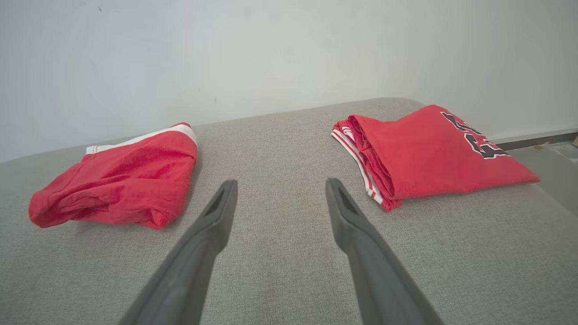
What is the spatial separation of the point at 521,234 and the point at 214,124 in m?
0.50

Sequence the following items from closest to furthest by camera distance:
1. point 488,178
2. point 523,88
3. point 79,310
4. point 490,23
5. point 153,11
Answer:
point 79,310
point 488,178
point 153,11
point 490,23
point 523,88

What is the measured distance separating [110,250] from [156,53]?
497 millimetres

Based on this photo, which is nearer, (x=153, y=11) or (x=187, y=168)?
(x=187, y=168)

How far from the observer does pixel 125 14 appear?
1.540 ft

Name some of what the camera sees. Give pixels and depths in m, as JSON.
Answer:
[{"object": "grey cushion", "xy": [279, 135], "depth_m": 0.383}, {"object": "red jersey", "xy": [429, 153], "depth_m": 0.260}]

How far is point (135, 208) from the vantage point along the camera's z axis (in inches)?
8.57

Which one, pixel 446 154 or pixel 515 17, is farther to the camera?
pixel 515 17

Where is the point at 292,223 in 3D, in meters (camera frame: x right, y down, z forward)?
(0.002, 0.048, 0.239)

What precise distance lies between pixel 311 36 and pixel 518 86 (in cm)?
66.3

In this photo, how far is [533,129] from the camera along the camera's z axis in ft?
2.44

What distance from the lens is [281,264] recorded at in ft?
0.69

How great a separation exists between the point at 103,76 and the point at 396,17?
2.442 ft

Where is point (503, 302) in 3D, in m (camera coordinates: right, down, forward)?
(0.176, 0.103, 0.172)

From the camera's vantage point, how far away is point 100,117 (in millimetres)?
599

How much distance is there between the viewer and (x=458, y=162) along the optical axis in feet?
0.85

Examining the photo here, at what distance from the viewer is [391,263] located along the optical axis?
0.07 m

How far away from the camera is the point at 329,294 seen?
0.620 ft
